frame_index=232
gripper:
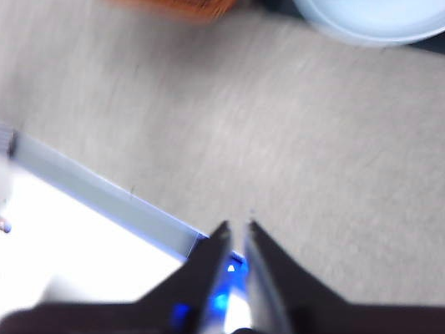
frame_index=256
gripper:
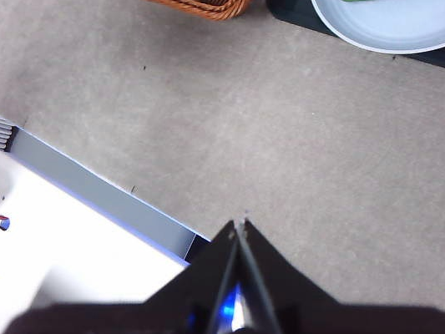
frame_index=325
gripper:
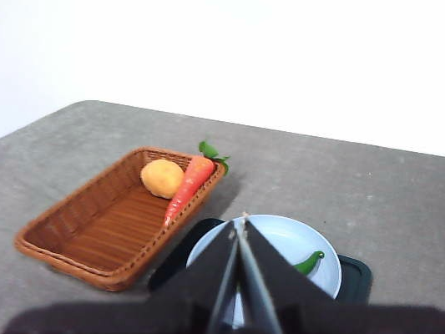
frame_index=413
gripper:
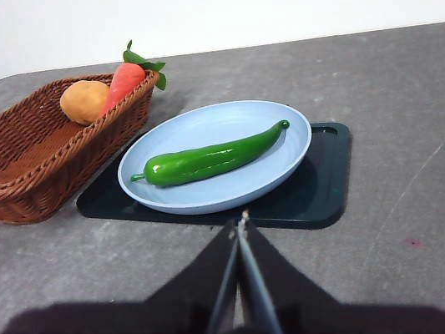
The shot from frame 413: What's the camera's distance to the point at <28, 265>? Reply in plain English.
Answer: Maybe 33.8 cm.
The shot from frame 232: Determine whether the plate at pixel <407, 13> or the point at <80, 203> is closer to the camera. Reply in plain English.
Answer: Going with the plate at pixel <407, 13>.
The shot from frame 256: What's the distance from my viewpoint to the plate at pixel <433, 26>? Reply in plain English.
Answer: About 34.9 cm.
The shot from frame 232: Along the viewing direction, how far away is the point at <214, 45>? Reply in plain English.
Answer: The point at <214, 45> sits about 44.1 cm away.
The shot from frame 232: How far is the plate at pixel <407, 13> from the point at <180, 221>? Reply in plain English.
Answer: The distance is about 31.9 cm.
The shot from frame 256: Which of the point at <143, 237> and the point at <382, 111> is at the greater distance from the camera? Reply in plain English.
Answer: The point at <143, 237>.
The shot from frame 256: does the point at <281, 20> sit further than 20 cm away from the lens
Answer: Yep.
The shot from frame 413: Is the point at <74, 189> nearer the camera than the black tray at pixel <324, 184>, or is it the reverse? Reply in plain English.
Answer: The black tray at pixel <324, 184> is the nearer one.
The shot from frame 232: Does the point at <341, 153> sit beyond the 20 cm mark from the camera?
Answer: Yep.
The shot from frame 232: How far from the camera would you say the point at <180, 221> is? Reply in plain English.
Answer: Its depth is about 43.7 cm.
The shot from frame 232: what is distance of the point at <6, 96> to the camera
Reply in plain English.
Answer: Its depth is about 58.4 cm.
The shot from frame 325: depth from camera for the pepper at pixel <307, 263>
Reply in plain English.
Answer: It's 48.5 cm away.
